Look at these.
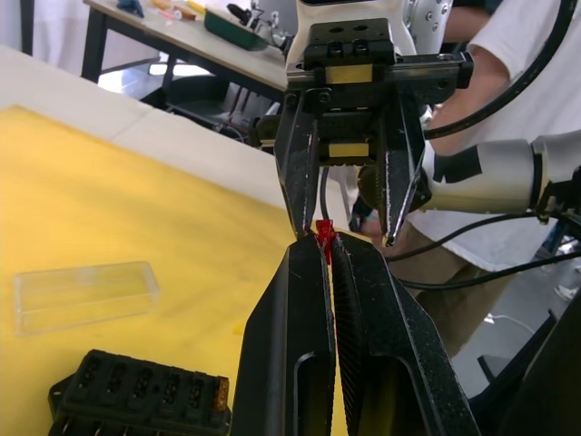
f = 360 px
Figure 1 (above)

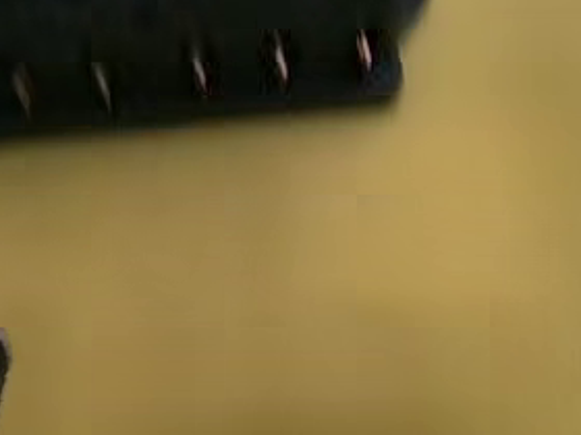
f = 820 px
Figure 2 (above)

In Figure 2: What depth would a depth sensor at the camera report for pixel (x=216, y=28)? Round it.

About 14 cm.

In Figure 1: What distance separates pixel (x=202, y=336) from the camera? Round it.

The camera is 28 cm from pixel (x=202, y=336).

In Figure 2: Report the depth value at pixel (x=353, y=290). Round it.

The depth is 14 cm.

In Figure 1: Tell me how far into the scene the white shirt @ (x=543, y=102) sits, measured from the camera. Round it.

63 cm.

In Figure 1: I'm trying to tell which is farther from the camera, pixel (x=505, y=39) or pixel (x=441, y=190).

Looks like pixel (x=505, y=39).

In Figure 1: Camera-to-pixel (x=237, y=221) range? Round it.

Pixel (x=237, y=221) sits about 44 cm away.

